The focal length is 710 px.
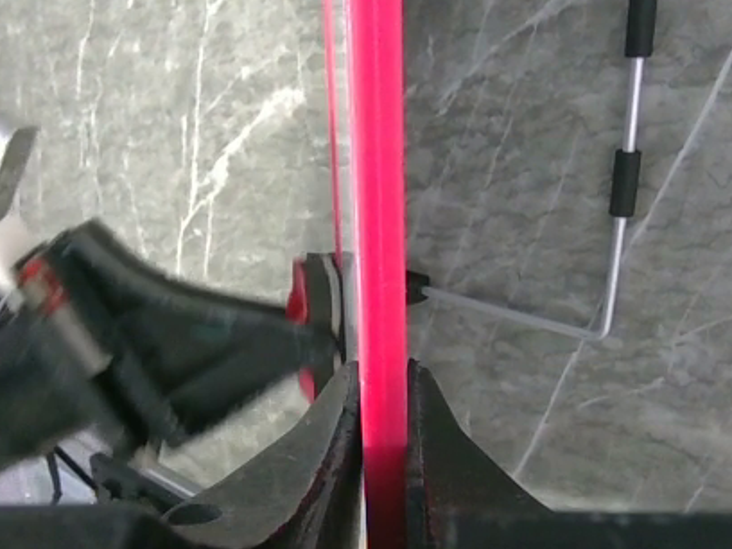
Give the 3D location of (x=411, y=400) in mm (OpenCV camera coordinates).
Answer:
(8, 21, 118)

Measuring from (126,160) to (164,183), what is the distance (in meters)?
0.047

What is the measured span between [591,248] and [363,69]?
0.244 meters

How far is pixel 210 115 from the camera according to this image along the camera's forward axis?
0.454 meters

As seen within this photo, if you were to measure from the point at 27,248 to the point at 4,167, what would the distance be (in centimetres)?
3.5

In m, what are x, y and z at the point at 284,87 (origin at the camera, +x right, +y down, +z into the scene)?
(-0.045, -0.106, 0.404)

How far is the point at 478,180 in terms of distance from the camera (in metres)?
0.334

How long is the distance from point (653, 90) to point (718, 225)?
0.058m

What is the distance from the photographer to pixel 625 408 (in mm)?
310

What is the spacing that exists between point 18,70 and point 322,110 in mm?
351

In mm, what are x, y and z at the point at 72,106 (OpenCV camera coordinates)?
(-226, -130, 563)

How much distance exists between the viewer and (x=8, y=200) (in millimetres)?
278

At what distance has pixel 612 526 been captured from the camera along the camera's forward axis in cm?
3.3

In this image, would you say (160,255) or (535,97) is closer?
(535,97)

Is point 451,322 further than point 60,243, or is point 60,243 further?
point 451,322

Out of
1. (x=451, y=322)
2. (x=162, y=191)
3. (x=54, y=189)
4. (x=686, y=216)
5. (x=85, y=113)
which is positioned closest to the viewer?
(x=686, y=216)

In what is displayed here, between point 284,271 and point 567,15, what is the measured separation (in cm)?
23.1

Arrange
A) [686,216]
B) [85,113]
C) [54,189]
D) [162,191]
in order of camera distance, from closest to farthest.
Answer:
[686,216] → [162,191] → [85,113] → [54,189]

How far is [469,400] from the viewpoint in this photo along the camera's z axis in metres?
0.369

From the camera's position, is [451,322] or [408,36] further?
[451,322]

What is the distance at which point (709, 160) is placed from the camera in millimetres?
262

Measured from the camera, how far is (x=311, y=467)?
0.090 meters

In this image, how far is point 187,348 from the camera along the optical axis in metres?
0.305
